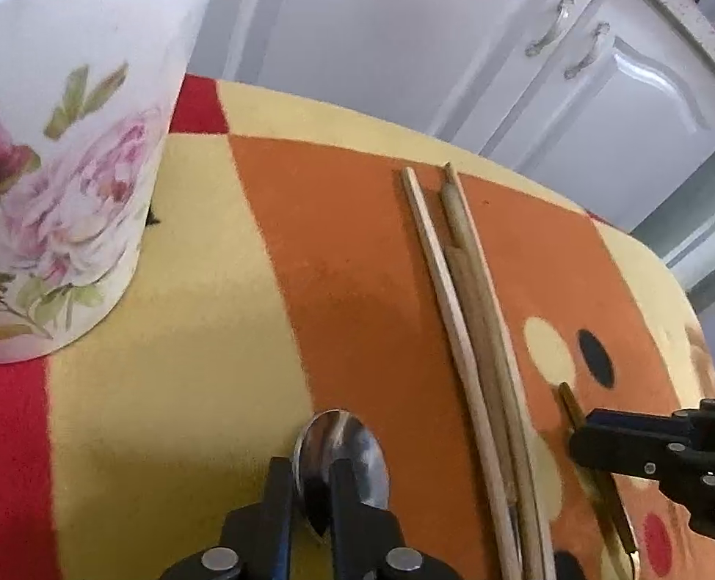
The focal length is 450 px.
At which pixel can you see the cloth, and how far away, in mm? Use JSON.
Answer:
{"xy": [184, 342], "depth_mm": 136}

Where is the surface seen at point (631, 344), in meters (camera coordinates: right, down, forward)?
(0.176, 0.027, 0.250)

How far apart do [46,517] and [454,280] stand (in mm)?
179

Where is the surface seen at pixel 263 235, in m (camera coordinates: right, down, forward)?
(-0.037, -0.022, 0.175)

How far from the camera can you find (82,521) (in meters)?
0.092

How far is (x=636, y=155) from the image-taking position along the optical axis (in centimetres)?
66.1

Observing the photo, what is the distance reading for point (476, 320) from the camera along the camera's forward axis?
0.614 ft

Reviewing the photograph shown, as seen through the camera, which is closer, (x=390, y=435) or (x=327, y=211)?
(x=390, y=435)

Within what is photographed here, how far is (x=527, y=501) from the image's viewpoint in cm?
14.6

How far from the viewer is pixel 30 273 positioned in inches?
3.21

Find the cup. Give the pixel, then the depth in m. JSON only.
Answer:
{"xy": [1, 130], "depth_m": 0.050}

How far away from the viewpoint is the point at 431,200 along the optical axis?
234mm

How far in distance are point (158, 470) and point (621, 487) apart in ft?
0.668

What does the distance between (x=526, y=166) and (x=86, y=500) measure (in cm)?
73.1

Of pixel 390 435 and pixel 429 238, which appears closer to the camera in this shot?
pixel 390 435

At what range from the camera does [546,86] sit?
551mm

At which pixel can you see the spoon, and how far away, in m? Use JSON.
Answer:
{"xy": [343, 437], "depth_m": 0.120}

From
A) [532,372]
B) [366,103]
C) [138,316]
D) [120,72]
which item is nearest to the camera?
[120,72]

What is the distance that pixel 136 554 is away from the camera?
0.094m

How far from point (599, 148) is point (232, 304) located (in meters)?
0.713
